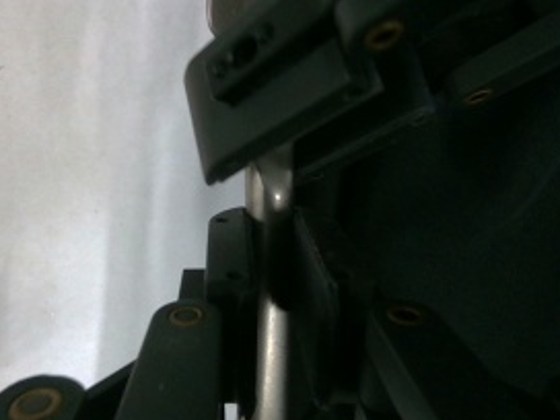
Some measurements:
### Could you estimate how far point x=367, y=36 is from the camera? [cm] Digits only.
6.6

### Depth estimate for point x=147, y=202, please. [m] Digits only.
0.144

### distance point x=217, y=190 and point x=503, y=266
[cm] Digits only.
13.9

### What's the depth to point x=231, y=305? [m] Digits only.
0.069

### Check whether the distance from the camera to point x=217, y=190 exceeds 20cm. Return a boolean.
false

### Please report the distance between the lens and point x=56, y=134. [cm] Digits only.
12.9

